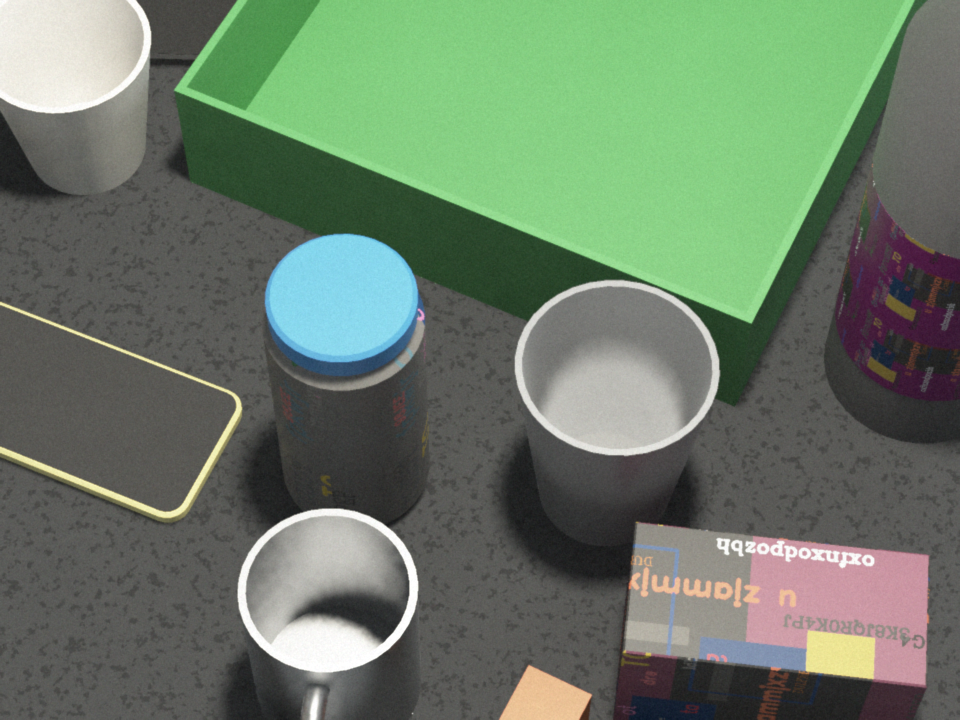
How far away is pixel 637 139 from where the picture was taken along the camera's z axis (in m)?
1.16

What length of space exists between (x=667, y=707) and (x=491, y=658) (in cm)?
8.6

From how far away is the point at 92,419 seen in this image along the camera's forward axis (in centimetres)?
107.0

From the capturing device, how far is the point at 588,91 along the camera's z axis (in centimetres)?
118.0

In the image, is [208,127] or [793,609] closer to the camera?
[793,609]

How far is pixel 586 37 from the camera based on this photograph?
119.8cm

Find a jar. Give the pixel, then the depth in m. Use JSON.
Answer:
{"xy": [348, 376], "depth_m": 0.934}

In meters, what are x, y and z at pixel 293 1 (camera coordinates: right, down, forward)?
(-0.097, -0.186, 1.175)

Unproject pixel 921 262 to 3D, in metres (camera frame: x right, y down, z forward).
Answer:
(0.187, -0.041, 0.956)

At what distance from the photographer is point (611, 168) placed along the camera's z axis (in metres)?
1.15

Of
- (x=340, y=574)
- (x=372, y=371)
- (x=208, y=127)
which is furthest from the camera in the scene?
(x=208, y=127)

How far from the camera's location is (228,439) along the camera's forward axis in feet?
3.51

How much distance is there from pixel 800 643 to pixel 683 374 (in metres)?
0.14

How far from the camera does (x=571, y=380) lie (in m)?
1.03

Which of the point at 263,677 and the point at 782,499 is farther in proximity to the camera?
the point at 782,499

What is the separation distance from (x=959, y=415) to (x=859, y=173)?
161 mm

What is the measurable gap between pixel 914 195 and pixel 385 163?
1.057ft

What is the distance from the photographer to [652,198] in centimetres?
114.4
